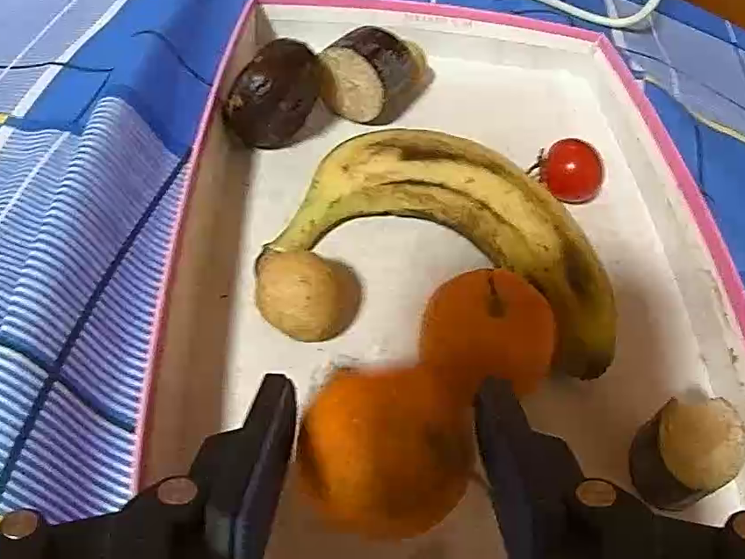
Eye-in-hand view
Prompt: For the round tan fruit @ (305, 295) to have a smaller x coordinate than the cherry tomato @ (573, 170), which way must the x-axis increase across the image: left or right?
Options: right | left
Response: right

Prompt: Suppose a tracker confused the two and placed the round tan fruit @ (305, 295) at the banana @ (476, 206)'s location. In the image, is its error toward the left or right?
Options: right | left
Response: right

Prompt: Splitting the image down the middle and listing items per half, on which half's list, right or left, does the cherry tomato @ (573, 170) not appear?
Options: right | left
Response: left

